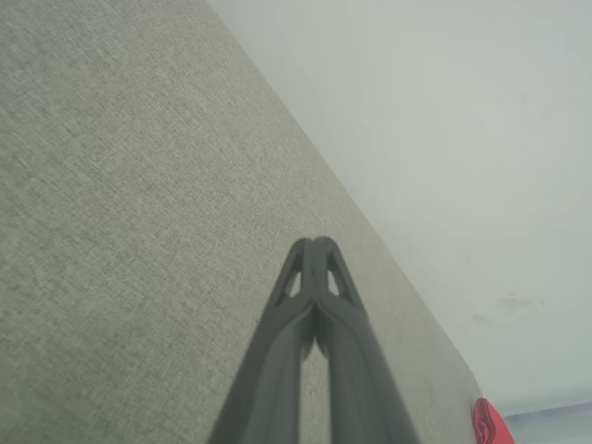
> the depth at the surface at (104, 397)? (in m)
Somewhere near 0.154 m.
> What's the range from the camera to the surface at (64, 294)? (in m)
Depth: 0.156 m.
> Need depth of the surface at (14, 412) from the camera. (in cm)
About 13.2 cm.
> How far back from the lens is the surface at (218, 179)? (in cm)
About 25.3 cm from the camera.
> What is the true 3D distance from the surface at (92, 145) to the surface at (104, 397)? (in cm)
Roughly 11.8 cm in a straight line.
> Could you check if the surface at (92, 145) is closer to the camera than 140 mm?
No
